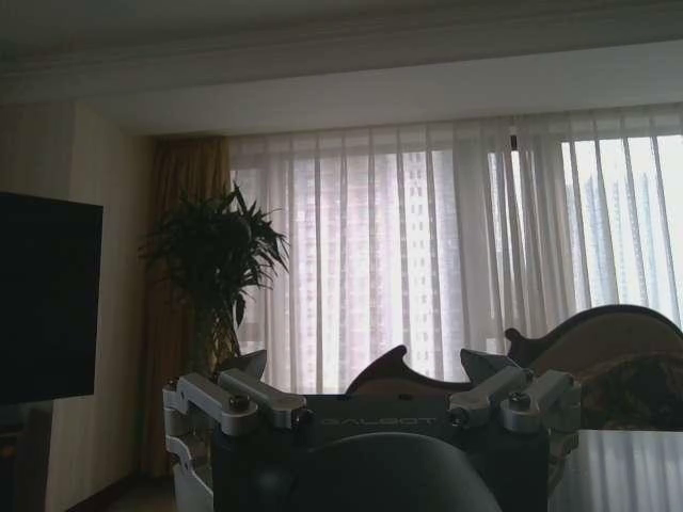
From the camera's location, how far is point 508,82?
2.156 meters

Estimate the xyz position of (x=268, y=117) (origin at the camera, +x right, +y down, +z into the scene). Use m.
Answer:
(-0.443, -0.861, 2.498)

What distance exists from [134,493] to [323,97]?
2.537 metres

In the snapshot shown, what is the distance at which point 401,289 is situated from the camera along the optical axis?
2691mm

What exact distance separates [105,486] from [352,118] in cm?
257.6

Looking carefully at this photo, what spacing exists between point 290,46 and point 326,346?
5.686ft

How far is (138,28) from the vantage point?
2010mm

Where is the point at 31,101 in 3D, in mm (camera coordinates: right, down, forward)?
(-1650, -851, 2209)

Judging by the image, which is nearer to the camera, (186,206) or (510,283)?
(186,206)

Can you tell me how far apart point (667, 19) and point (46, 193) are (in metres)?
3.040

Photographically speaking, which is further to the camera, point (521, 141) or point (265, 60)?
point (521, 141)

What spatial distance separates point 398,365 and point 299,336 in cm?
85.0

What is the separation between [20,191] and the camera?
7.065 feet

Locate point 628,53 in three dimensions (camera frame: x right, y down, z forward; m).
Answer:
(1.307, -0.955, 1.907)

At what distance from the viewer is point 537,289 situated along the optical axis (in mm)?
2609

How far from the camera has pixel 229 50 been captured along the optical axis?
2.079m

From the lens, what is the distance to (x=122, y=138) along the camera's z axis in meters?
2.537

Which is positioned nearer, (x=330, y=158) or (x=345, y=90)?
(x=345, y=90)

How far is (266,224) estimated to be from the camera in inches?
88.18

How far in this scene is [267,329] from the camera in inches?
108.94

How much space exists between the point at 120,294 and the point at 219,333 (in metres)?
0.801
